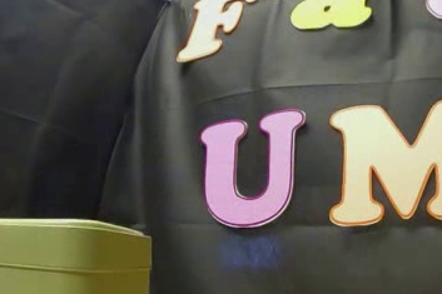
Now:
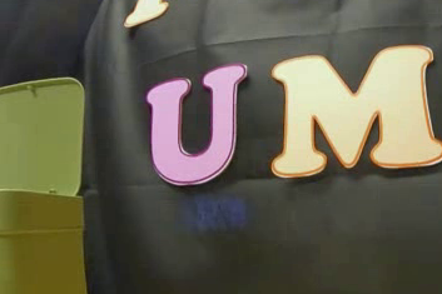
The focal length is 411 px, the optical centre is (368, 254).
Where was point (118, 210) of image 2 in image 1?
[168, 249]
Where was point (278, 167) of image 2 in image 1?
[336, 215]
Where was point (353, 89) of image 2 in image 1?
[410, 140]
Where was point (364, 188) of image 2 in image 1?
[421, 238]
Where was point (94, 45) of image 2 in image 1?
[145, 77]
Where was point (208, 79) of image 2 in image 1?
[265, 123]
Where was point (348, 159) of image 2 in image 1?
[405, 210]
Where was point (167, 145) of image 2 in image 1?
[221, 187]
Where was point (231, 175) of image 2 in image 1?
[287, 221]
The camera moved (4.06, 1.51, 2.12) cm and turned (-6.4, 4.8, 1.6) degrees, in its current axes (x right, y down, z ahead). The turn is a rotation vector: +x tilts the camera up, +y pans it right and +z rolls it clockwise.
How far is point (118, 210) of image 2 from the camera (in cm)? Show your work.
Match in image 1: (168, 249)
Lens distortion: too large to triangulate
Estimated depth ≈ 89.0 cm
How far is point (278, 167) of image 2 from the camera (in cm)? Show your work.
Match in image 1: (336, 215)
Lens distortion: too large to triangulate
Estimated depth ≈ 77.5 cm
